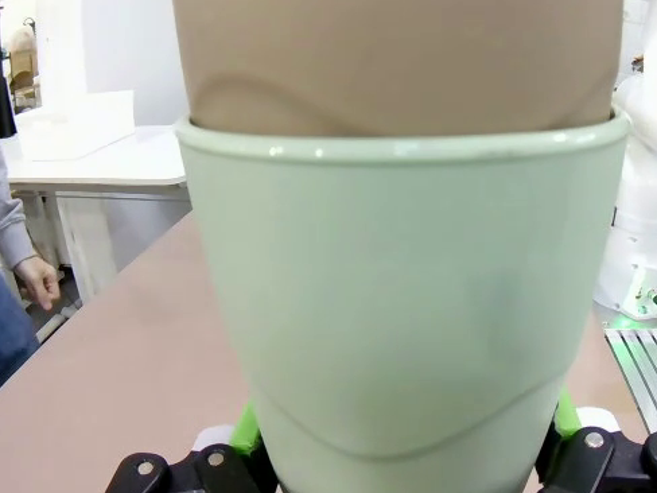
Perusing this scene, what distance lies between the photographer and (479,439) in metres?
0.08

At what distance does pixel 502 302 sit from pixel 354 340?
0.02 meters

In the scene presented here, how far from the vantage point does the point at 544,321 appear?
6.8 cm

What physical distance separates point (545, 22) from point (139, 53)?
8.018 feet

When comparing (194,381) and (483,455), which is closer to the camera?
(483,455)

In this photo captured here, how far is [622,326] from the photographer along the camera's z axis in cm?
70.7

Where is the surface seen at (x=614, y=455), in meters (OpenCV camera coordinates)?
(0.060, 0.046, 0.085)

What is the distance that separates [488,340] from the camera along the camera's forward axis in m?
0.07

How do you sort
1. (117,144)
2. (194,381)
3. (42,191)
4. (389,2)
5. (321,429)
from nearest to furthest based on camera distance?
(389,2), (321,429), (194,381), (42,191), (117,144)

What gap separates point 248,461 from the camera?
0.338 ft

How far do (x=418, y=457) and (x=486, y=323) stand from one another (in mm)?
30

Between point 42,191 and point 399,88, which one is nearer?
point 399,88

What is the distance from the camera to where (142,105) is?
2.20 metres

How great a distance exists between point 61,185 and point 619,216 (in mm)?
1236

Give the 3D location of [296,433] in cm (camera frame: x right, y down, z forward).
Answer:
(-0.6, 3.3, 8.4)

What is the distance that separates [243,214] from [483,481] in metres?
0.07

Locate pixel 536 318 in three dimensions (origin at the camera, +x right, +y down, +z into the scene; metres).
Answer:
(0.030, 0.011, 0.067)

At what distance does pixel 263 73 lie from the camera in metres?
0.06

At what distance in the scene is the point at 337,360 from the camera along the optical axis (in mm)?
70

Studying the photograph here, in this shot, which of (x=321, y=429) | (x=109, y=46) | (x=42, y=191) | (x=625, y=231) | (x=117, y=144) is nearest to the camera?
(x=321, y=429)

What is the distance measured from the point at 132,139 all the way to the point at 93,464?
132.3 centimetres

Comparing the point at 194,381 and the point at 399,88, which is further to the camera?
the point at 194,381

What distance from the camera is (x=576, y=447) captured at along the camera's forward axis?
3.43 inches
